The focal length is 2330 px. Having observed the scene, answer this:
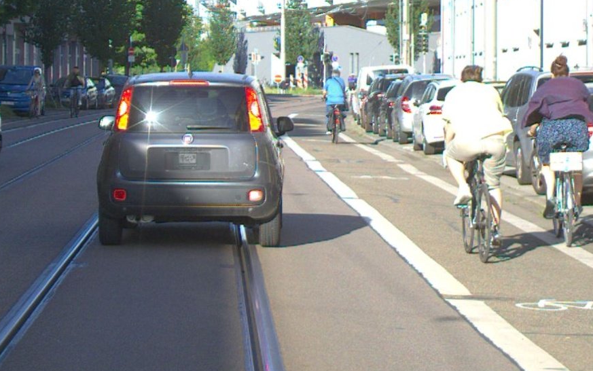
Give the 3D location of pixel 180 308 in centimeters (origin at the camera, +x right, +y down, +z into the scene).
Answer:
(-75, 79, 1510)

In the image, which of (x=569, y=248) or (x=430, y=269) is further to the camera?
(x=569, y=248)

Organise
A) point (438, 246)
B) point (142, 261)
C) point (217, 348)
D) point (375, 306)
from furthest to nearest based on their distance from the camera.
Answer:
point (438, 246) > point (142, 261) > point (375, 306) > point (217, 348)

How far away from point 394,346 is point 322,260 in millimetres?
5922

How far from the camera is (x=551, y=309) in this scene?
627 inches

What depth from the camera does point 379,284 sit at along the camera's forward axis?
17.1 m

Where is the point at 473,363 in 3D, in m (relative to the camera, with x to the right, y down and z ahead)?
(0.95, 0.95, 12.62)

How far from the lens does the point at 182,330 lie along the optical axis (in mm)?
13708

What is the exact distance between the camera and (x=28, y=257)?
62.1 ft

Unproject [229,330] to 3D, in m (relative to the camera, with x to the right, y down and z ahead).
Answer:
(-0.39, 0.85, 13.72)

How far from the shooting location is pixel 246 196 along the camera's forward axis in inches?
767

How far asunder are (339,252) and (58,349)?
741 cm

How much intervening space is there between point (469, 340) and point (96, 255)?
6.36 metres

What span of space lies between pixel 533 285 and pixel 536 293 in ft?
1.93

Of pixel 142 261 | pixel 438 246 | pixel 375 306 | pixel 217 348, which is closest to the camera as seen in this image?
pixel 217 348

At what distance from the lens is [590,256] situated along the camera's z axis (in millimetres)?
21043

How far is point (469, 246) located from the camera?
2146 cm

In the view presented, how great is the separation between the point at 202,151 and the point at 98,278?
8.62 ft

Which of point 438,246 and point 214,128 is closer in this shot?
point 214,128

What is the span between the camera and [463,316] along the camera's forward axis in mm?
15181

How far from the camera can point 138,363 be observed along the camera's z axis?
1218cm

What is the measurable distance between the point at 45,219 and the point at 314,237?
3.34 m
